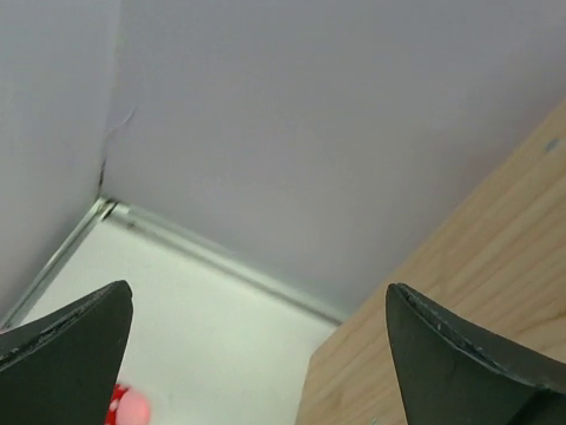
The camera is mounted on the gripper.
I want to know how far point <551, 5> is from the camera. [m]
~0.392m
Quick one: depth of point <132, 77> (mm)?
~542mm
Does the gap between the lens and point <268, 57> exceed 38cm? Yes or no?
yes
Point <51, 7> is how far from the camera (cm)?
~35.5cm
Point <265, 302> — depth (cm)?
~65.2cm
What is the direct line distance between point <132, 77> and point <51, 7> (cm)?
~18.7cm
